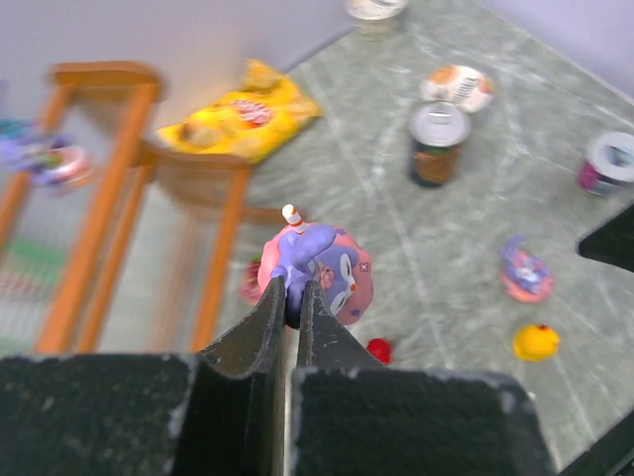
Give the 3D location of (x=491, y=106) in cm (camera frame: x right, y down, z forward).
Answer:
(28.3, -21.5, 62.0)

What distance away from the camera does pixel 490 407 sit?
3.1cm

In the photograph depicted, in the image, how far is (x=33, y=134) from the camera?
271 millimetres

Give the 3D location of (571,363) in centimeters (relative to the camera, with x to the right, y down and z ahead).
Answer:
(30.9, 14.8, 46.3)

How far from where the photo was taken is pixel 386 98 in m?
0.655

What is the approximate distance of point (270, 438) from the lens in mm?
67

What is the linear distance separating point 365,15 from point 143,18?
366mm

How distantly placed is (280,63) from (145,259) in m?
0.423

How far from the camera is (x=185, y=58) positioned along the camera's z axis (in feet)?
1.942

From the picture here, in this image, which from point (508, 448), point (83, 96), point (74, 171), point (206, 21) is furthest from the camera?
point (206, 21)

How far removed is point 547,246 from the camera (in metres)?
0.521

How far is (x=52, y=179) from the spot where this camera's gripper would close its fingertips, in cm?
24.3

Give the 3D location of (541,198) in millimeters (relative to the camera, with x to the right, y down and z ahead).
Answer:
(322, -59, 548)

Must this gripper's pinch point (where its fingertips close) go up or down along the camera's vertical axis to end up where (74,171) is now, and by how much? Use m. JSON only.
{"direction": "up", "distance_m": 0.070}

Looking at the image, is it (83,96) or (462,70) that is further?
(462,70)

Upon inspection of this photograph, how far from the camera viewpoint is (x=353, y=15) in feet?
2.214

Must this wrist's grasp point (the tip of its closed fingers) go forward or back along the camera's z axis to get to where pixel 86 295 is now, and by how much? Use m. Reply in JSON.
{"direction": "forward", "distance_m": 0.119}

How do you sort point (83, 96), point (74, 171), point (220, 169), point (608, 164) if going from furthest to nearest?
point (608, 164)
point (220, 169)
point (83, 96)
point (74, 171)

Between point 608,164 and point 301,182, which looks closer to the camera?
point 608,164

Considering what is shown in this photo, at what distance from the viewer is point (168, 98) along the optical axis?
0.628 m

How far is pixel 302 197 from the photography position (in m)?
0.606

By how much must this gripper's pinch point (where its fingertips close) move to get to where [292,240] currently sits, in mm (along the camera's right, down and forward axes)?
(-4, -18, 10)

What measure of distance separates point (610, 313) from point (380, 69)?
51.0 centimetres

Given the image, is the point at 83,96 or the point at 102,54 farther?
the point at 102,54

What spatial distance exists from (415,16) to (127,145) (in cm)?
63.3

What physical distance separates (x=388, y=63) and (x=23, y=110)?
0.564 metres

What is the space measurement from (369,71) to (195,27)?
298 millimetres
